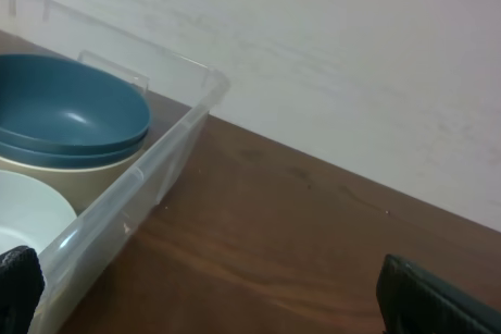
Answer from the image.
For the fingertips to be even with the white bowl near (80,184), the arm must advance 17 cm.
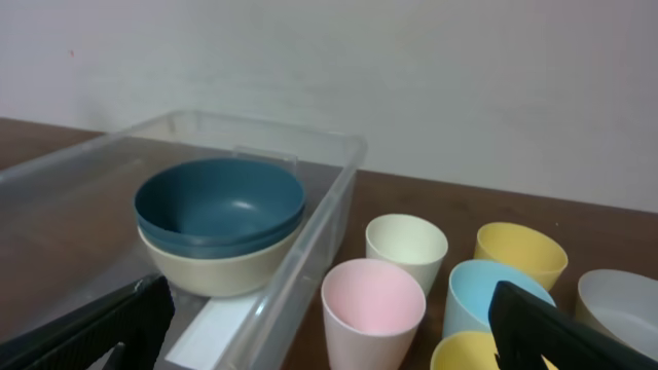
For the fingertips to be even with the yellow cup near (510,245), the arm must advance 22 cm.
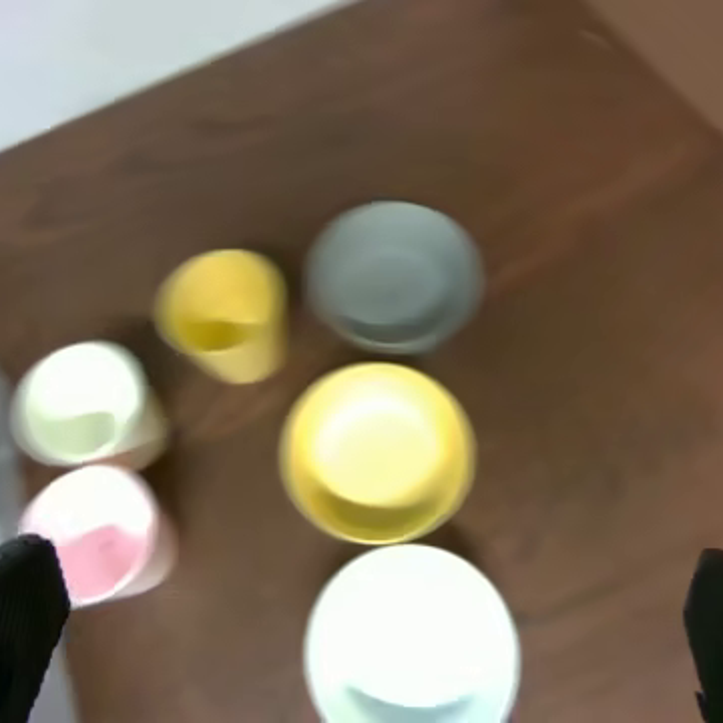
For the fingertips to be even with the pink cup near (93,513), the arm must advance 27 cm.
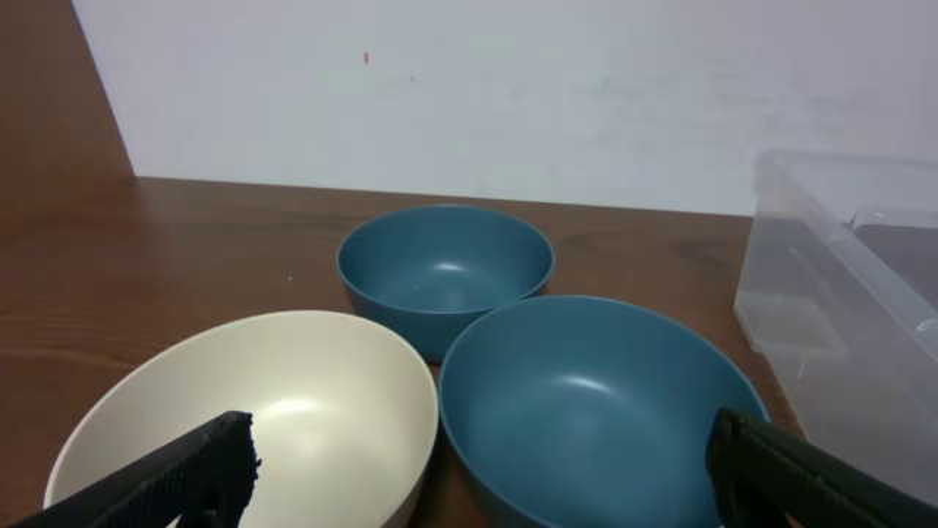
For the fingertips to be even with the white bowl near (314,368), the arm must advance 17 cm.
